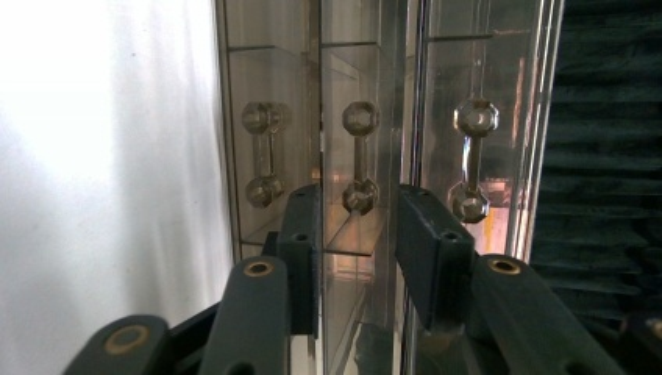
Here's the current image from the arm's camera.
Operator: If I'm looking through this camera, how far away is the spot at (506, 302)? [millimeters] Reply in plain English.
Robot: Roughly 56 mm.
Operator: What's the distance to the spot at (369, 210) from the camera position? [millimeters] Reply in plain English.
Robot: About 97 mm from the camera.
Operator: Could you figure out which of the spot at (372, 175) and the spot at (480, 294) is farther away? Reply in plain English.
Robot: The spot at (372, 175).
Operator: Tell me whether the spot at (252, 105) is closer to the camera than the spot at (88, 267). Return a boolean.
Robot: false
